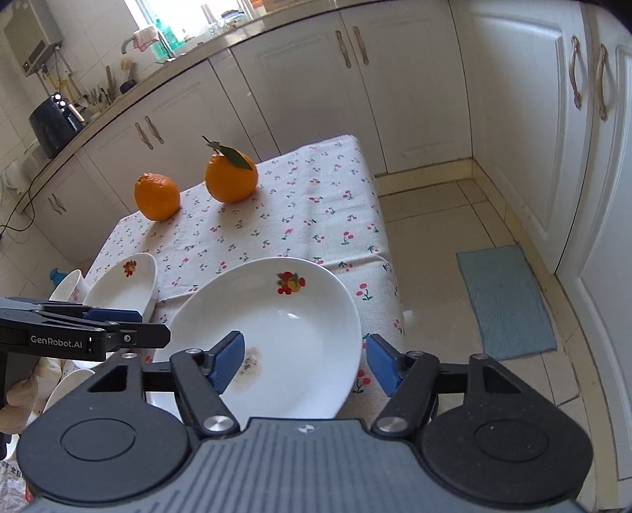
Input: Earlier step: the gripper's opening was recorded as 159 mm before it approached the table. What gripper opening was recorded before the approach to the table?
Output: 159 mm
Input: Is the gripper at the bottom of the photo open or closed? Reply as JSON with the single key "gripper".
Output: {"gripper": "open"}
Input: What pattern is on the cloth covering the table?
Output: Small red flowers on white
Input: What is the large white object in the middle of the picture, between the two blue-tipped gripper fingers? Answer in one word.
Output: Plate
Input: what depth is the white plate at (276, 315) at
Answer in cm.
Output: 26.4 centimeters.
